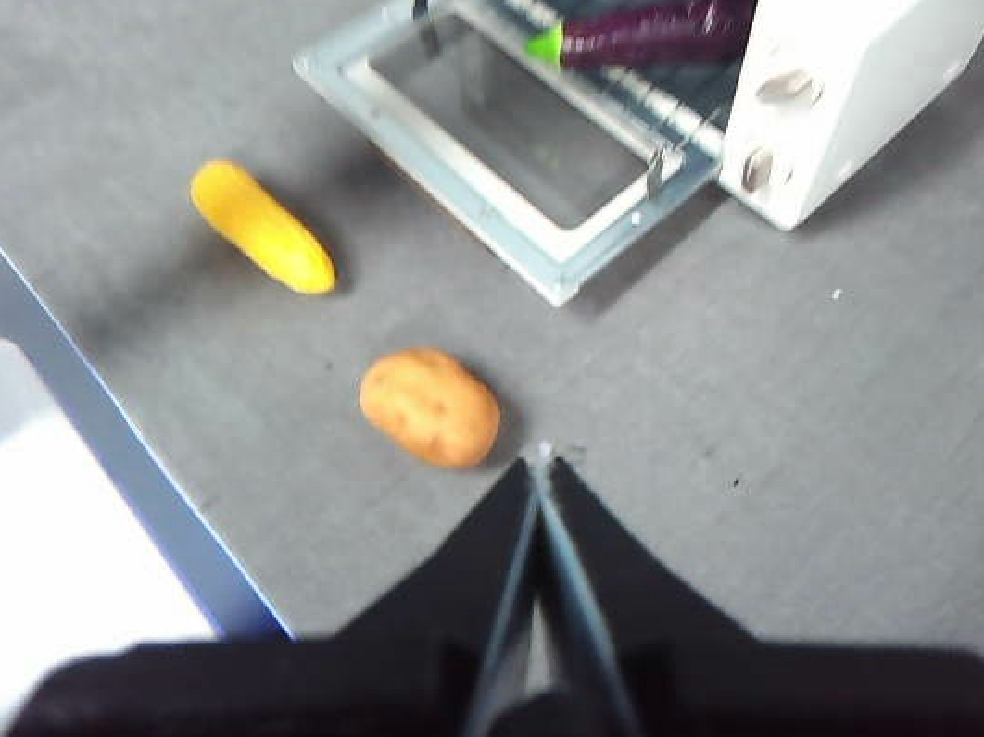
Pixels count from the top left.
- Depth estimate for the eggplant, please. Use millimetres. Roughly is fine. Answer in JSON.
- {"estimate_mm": 533}
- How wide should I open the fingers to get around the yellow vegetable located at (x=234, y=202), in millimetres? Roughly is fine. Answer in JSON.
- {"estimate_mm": 41}
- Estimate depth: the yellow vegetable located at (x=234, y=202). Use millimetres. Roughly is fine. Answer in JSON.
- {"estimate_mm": 585}
